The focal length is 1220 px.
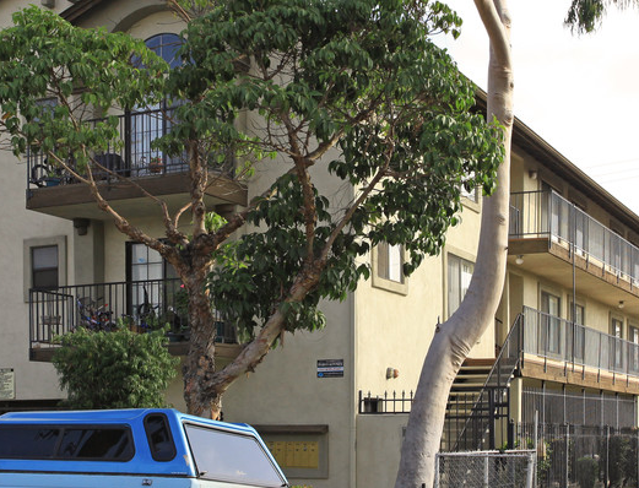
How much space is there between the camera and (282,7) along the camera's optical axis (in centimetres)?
1479

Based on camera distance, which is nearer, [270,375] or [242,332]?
[242,332]

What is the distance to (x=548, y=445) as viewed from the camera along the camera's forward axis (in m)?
20.8

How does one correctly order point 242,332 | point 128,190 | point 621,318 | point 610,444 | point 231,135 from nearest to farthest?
point 231,135 → point 242,332 → point 128,190 → point 610,444 → point 621,318

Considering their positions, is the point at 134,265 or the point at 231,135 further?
the point at 134,265

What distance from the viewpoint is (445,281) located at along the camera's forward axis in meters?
25.2

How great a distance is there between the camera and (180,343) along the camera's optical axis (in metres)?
20.5

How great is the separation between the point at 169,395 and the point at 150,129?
4846mm

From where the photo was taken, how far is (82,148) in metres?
14.9

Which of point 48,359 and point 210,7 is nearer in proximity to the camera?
point 210,7

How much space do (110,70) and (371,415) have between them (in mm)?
8075

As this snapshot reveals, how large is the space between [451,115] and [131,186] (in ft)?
22.8

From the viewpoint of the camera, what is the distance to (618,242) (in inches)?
1286

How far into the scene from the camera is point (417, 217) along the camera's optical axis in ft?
51.0

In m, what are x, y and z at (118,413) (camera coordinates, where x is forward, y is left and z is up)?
(12.10, 2.00, -1.69)

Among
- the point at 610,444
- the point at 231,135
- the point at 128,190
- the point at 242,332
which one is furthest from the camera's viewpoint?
the point at 610,444

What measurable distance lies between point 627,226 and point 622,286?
6.46m

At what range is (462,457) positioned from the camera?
54.5 feet

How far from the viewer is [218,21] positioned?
48.3 feet

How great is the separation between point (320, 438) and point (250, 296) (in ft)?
18.7

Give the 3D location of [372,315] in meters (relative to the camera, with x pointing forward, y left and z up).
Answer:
(21.48, -0.92, -1.25)

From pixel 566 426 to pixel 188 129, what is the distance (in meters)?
10.0

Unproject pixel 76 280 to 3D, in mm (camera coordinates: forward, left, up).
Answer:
(22854, 4576, -683)
